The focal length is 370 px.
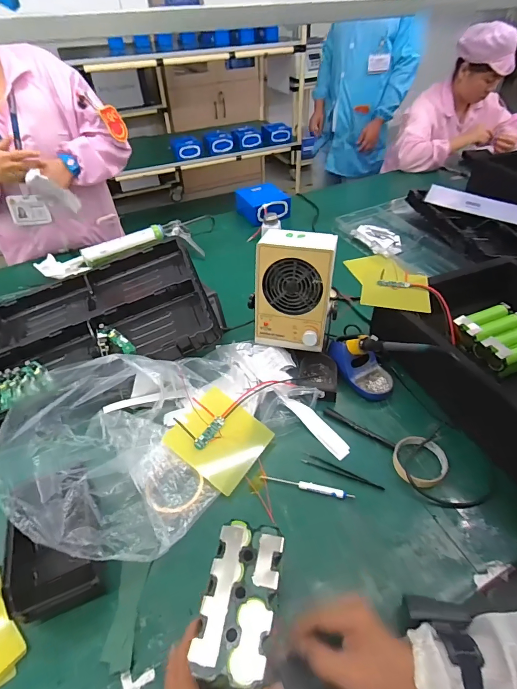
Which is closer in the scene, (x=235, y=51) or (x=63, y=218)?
(x=63, y=218)

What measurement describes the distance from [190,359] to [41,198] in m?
0.708

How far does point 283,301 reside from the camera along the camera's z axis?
704 mm

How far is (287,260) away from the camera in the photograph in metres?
0.660

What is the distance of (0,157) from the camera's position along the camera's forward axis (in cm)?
90.3

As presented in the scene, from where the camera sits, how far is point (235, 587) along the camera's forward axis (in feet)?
1.215

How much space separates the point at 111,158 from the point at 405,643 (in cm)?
120.0

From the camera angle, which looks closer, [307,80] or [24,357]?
[24,357]

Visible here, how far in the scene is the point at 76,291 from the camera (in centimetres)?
84.2

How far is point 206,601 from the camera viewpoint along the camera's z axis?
36.3 centimetres

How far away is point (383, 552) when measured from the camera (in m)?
0.509

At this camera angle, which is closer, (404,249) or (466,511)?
(466,511)

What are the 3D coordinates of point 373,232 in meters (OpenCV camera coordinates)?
(0.337, -0.328, 1.085)

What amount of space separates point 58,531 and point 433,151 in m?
1.533

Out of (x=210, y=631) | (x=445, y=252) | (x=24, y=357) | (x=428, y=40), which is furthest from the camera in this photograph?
(x=428, y=40)

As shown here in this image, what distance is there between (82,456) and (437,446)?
56.3 centimetres

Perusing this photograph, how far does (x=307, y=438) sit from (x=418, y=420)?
205 millimetres

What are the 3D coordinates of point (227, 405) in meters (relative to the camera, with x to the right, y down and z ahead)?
(-0.054, 0.106, 0.640)

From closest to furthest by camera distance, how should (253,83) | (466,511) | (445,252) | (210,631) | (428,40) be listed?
(210,631) < (466,511) < (445,252) < (428,40) < (253,83)

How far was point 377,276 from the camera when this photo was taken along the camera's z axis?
801 millimetres

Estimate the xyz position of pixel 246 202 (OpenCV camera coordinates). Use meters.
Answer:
(-0.039, -0.459, 1.201)

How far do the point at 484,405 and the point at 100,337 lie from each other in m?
0.692

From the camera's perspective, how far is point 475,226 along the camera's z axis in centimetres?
99.9
